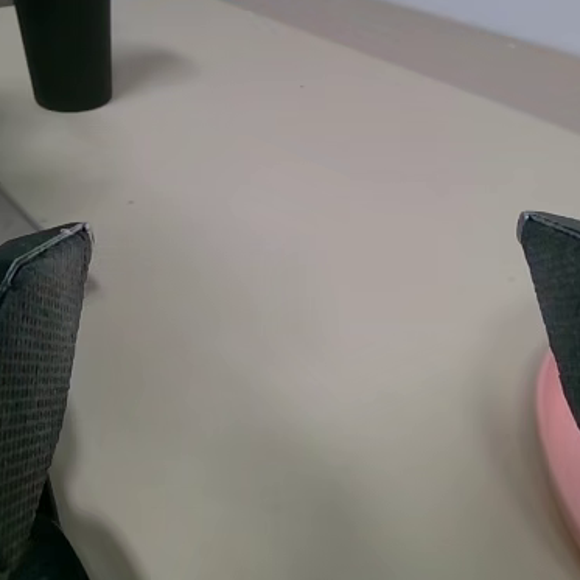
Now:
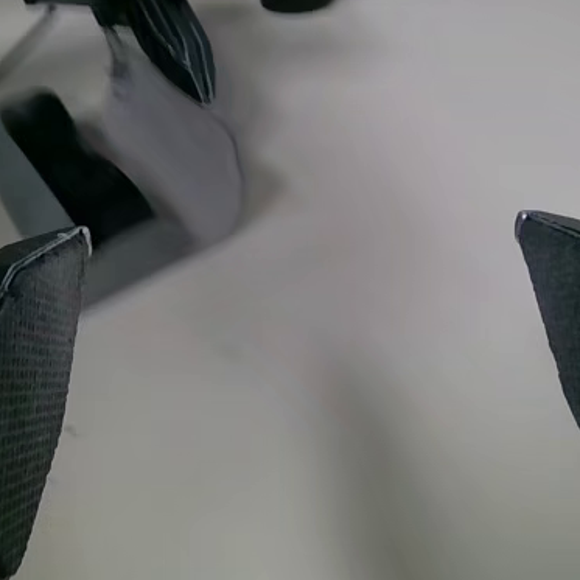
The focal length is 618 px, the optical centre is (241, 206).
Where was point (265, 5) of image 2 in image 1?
[41, 104]
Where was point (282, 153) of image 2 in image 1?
hidden
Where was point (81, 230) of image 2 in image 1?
on the gripper
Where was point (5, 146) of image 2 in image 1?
out of view
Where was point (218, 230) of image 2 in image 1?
out of view
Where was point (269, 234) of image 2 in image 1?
hidden
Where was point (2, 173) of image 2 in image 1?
out of view
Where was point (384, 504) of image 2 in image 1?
out of view
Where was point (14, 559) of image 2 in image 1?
on the gripper
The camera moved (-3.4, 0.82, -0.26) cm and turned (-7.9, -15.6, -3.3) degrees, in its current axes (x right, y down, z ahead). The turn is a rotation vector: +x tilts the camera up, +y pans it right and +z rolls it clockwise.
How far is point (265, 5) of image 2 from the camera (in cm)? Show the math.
Match in image 1: (41, 104)
Lens distortion: small
With the camera's turn undone = (41, 104) rotated by (7.9, 15.6, 3.3) degrees = (221, 14)
Disparity in x = 221 - 265 = -44 px
Pixels from centre = 221 - 241 = -20 px
Depth = (focal length * move right - pixels from centre * move ahead) / disparity = (618 * (-3.4) - (-20) * (-0.26)) / (-44) = (-2101.2 - 5.2) / (-44) = -2106.4 / (-44) = 47.9 cm
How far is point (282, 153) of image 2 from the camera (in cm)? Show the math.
Match in image 1: hidden, so can't triangulate
Depth by eye: about 32.3 cm
